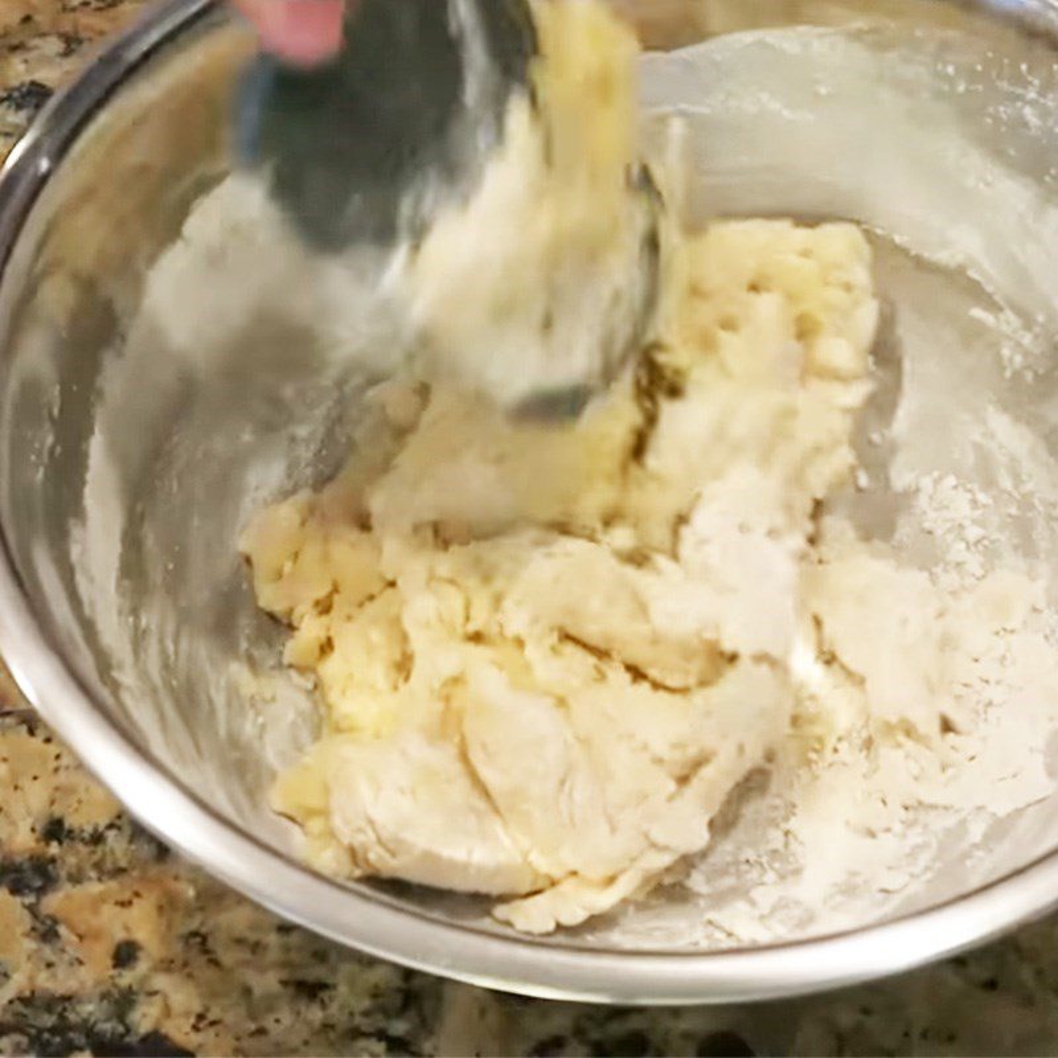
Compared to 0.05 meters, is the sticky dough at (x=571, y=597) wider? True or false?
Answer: true
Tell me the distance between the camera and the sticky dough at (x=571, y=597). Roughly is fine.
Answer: approximately 0.49 meters
